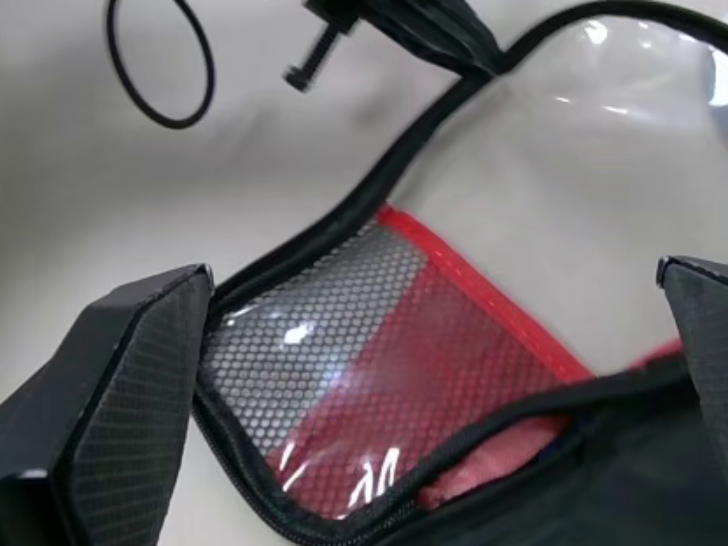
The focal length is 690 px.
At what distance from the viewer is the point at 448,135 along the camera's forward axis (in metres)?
0.34

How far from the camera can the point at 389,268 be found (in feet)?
0.95

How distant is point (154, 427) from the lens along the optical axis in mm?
81

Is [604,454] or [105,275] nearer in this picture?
[604,454]

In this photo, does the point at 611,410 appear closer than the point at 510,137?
Yes

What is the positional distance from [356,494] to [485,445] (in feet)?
0.15

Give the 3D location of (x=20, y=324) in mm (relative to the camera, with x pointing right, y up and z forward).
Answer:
(-146, -22, 292)

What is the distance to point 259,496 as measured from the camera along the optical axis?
234 millimetres

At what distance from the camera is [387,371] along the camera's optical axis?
10.24 inches

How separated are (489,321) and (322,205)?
0.316ft

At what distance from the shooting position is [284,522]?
228 millimetres

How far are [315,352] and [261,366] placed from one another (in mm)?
21

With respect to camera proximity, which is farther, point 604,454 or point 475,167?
point 475,167

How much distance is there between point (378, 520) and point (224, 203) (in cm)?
16.5

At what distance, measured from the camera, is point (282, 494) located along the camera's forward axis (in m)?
0.23

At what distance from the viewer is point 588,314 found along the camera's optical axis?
27.0cm

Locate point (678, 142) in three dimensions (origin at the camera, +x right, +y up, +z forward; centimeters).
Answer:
(14.9, 6.2, 32.2)

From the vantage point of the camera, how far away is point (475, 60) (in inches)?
12.28

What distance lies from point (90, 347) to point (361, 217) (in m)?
0.24

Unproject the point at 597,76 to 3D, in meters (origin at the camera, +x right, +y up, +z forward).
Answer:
(0.123, 0.104, 0.357)
